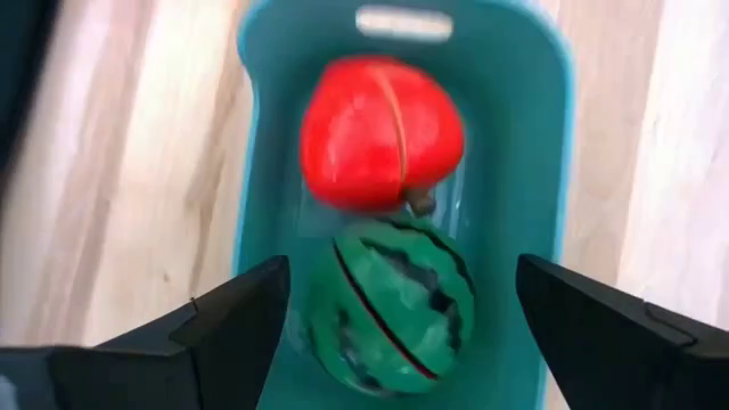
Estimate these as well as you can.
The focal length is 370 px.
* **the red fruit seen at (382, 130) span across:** 0.055 meters.
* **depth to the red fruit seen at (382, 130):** 0.114 meters.
